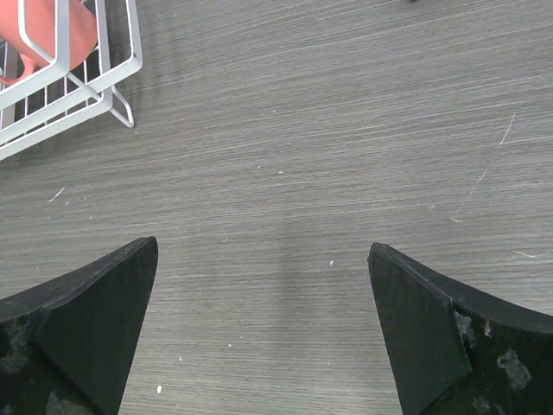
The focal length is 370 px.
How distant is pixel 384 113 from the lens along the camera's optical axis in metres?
0.32

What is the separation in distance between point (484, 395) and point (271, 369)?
0.23m

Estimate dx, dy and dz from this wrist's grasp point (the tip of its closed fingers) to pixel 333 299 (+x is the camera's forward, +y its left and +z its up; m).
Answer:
(0.132, -0.050, -0.052)

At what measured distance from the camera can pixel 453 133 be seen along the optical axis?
294 mm

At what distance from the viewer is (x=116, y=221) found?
366mm

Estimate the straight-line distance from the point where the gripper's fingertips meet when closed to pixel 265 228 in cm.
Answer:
16.6

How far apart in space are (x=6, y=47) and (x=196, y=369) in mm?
405

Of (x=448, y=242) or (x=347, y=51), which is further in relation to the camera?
(x=347, y=51)

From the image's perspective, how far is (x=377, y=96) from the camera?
12.77 inches

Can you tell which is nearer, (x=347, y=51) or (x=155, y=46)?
(x=347, y=51)

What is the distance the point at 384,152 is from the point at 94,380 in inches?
10.45

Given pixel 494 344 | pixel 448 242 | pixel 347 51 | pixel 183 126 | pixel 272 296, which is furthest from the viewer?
pixel 183 126

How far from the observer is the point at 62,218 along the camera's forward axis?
1.274 ft

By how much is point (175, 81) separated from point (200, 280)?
0.722ft

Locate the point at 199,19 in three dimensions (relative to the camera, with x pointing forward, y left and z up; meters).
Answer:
(0.422, 0.088, 0.214)

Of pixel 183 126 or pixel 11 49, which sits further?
pixel 11 49

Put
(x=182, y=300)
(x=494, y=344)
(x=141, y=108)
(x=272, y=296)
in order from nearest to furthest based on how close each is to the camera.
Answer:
(x=494, y=344)
(x=272, y=296)
(x=182, y=300)
(x=141, y=108)

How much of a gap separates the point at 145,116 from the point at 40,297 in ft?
1.14

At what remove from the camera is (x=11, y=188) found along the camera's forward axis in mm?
427

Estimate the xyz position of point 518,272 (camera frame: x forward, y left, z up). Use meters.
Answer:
(0.252, -0.161, -0.044)

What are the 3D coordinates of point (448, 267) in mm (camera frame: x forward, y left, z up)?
(265, -121, -42)

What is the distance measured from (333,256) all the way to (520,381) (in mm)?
229

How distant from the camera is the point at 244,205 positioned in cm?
32.9

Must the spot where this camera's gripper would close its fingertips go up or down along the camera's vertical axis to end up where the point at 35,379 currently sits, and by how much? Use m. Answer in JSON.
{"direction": "down", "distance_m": 0.017}

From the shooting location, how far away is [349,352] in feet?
0.87

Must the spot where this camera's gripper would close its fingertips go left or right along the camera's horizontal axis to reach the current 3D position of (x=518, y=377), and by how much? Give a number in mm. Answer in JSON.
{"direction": "right", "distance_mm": 47}

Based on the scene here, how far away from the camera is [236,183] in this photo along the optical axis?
33.8 cm
